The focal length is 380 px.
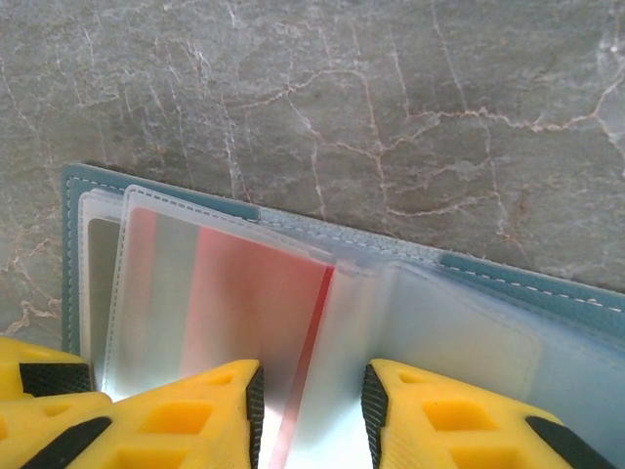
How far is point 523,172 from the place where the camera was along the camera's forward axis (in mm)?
75

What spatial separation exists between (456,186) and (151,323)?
0.269ft

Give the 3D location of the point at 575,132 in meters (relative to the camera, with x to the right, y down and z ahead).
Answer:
(0.049, -0.019, 0.071)

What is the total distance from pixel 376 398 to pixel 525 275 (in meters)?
0.041

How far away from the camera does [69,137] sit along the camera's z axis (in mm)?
103

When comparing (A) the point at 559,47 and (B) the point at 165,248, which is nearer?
(A) the point at 559,47

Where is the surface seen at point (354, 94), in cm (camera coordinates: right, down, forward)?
(0.8, -2.9, 8.1)

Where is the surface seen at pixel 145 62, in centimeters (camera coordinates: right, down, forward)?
(-4.2, -4.1, 9.2)

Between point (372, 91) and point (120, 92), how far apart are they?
64mm

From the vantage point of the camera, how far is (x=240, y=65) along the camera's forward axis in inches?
3.38

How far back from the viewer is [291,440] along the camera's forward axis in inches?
3.87

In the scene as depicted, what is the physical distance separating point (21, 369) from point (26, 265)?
3.7cm

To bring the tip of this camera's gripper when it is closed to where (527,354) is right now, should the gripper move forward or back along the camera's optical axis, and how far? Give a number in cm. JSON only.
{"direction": "back", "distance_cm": 1.9}

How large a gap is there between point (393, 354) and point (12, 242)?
120 millimetres

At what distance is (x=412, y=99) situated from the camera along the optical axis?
7.8cm

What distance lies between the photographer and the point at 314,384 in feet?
0.301

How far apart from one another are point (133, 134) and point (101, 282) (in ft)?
0.132

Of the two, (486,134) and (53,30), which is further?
(53,30)

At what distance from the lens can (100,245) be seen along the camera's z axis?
99 mm

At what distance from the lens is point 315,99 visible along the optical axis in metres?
0.083

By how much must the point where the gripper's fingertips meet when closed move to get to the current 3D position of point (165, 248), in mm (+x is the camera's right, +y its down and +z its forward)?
(-38, -31, 1)

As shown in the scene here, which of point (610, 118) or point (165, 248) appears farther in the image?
point (165, 248)

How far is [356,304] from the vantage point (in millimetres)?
84

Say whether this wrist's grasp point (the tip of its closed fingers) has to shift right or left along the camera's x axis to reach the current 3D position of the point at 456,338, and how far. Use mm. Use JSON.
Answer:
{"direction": "right", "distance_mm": 29}

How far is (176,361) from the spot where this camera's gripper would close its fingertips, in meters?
0.038
